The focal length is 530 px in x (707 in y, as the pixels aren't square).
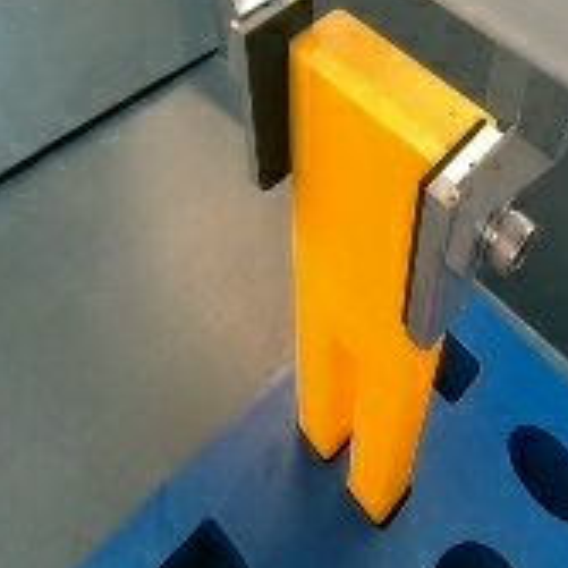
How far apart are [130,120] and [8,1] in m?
0.098

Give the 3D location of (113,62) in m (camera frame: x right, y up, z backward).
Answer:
(-0.133, 0.130, -0.438)

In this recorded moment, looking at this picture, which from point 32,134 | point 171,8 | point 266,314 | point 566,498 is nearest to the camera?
point 566,498

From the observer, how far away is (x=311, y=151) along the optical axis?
0.145 m

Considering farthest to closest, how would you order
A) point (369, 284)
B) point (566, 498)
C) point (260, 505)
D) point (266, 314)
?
1. point (266, 314)
2. point (566, 498)
3. point (260, 505)
4. point (369, 284)

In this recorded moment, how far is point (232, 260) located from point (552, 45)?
0.304 m

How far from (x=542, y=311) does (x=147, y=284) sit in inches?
10.31

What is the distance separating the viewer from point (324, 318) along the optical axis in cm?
17.7

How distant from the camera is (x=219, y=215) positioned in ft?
1.275

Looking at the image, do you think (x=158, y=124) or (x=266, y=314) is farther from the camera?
(x=158, y=124)

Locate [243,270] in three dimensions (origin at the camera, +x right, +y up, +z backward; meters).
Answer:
(-0.027, 0.006, -0.363)

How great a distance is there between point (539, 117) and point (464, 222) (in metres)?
0.021

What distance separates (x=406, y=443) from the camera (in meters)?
0.184

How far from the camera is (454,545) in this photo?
223mm

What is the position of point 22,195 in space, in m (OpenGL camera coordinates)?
(-0.182, 0.046, -0.389)

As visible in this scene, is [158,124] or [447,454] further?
[158,124]

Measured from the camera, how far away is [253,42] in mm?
130

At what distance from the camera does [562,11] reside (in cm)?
7.0

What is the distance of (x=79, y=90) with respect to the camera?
0.422m

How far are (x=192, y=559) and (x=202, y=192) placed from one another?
220mm

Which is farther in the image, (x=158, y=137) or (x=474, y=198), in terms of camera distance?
(x=158, y=137)

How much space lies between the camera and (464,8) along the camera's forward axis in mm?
81

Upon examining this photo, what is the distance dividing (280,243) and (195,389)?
10.5cm
